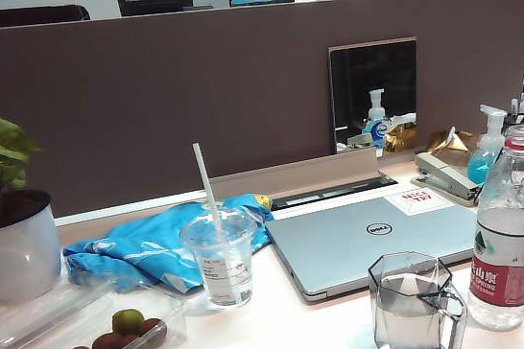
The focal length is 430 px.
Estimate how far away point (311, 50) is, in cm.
84.9
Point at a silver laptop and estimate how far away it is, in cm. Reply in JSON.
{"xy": [327, 248], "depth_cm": 64.9}
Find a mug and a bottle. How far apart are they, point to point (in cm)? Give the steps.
Mug: pixel (415, 296), depth ≈ 40.3 cm
Bottle: pixel (512, 196), depth ≈ 42.9 cm
Difference across the image ≈ 13.9 cm
Depth difference = 42.9 - 40.3 = 2.6 cm
Distance = sqrt(difference across the image^2 + depth difference^2) = sqrt(13.9^2 + 2.6^2) = 14.1 cm
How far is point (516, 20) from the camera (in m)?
0.982
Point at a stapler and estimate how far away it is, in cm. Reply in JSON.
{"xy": [439, 176], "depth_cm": 83.9}
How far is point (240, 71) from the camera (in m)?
0.823
